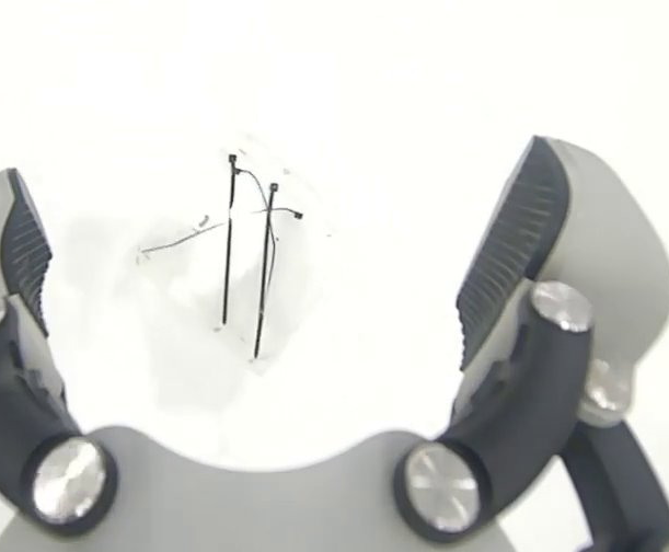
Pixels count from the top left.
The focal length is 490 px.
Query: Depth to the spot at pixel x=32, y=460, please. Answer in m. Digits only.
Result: 0.066
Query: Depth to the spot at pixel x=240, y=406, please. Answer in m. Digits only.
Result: 0.302
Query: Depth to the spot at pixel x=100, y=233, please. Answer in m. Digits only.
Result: 0.271
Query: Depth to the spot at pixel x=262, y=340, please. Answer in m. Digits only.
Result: 0.302
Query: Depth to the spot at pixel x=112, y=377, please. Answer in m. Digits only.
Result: 0.281
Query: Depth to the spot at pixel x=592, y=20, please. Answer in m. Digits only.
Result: 0.347
